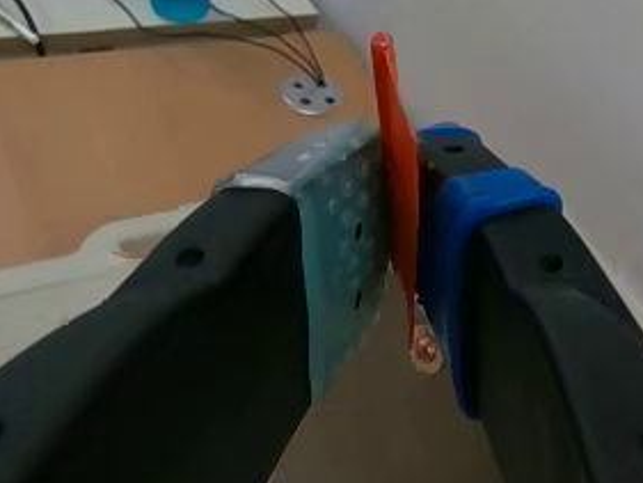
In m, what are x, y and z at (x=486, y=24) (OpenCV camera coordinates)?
(0.171, -0.228, 0.913)

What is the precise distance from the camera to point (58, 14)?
1.044 m

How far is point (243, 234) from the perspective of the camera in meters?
0.098

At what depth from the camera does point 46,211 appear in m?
0.865

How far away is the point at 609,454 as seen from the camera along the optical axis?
6.4 centimetres

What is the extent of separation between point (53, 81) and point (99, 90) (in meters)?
0.046

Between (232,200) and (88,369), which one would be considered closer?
(88,369)

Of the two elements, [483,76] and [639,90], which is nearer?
[639,90]

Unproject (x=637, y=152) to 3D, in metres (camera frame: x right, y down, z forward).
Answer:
(0.283, -0.078, 0.773)

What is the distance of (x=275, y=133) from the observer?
3.281 feet

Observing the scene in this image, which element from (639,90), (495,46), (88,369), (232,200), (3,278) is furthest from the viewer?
(495,46)

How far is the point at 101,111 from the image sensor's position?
967 mm

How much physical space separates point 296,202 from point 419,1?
94.3cm

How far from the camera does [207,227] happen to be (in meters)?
0.100

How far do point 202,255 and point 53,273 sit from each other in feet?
1.536

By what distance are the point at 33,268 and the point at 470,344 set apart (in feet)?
1.536

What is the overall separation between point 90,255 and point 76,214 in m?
0.322

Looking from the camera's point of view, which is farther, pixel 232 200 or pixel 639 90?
pixel 639 90

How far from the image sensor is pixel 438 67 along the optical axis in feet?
3.282

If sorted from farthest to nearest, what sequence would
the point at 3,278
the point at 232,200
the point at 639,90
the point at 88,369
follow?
the point at 639,90 → the point at 3,278 → the point at 232,200 → the point at 88,369

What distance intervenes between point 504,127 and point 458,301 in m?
0.846

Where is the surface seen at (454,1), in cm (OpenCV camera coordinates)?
(14.3, -26.1, 95.1)

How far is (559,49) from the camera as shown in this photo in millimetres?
828
